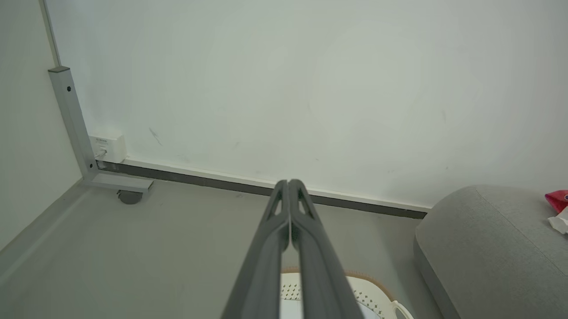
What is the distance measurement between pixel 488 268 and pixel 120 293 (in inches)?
31.92

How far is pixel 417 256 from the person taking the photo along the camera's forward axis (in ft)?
2.153

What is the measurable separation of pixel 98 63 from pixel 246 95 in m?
0.425

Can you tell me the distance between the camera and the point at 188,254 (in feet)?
1.926

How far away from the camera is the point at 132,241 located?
1.904ft

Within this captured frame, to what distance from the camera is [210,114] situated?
669 mm

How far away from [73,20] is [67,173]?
40.4 cm

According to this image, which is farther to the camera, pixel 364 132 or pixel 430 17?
pixel 364 132

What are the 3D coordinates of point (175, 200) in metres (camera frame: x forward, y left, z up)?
(0.732, 0.373, -0.109)

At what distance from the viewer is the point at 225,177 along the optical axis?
31.04 inches

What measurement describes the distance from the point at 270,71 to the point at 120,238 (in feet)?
2.035

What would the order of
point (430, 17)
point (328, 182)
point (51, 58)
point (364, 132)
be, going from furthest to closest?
1. point (328, 182)
2. point (364, 132)
3. point (430, 17)
4. point (51, 58)

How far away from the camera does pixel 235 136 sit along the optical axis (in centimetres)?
71.0

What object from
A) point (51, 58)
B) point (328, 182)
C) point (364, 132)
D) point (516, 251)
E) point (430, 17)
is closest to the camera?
point (516, 251)

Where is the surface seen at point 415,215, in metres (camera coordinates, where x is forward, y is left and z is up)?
(0.906, -0.552, -0.199)

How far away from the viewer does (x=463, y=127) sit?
696 mm

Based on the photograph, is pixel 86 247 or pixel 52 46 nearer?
pixel 52 46

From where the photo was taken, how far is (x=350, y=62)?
59.1 cm

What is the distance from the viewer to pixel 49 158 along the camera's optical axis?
49.2cm

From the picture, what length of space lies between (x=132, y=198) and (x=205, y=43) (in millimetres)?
512

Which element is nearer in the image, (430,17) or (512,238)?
(512,238)

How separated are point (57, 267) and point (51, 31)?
1.787 feet

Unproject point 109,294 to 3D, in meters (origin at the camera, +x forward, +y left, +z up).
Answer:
(0.466, 0.395, -0.283)
